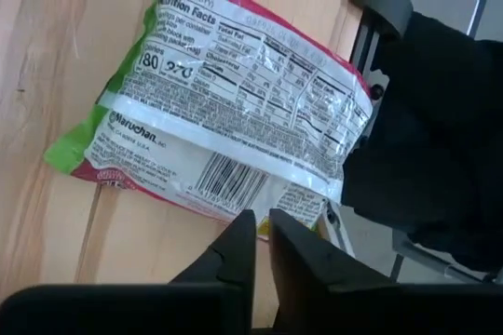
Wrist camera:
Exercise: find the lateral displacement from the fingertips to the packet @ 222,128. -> left: 1.7 centimeters
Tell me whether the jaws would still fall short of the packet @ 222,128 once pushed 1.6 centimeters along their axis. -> yep
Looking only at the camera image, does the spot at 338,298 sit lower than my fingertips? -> yep
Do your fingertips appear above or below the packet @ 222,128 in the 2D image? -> below
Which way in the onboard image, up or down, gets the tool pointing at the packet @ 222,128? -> up
